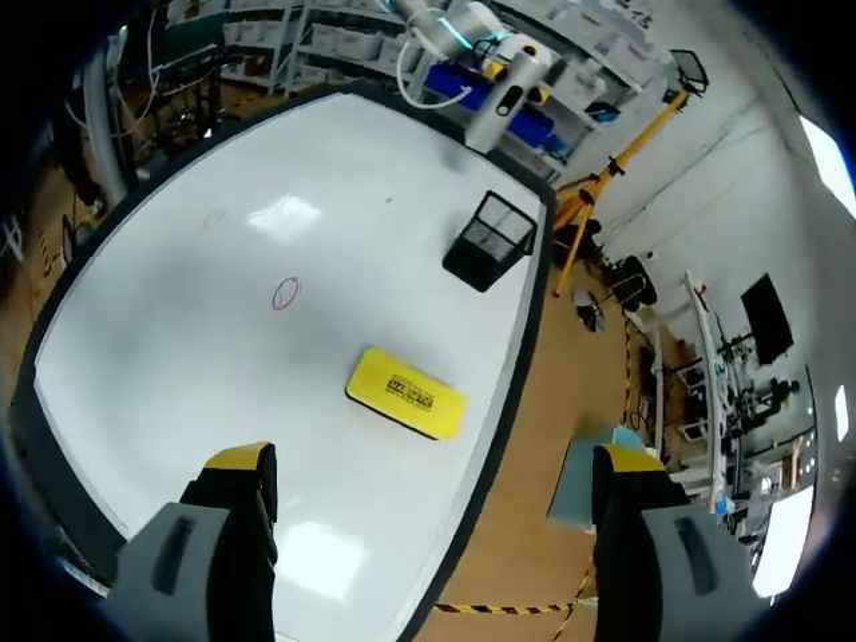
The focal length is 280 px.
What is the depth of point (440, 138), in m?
0.53
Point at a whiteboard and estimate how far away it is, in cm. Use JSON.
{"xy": [211, 331], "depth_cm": 21.7}
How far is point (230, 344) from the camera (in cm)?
22.2
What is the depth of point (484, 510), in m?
1.01
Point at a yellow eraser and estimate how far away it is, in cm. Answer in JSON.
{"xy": [384, 384], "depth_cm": 24.5}
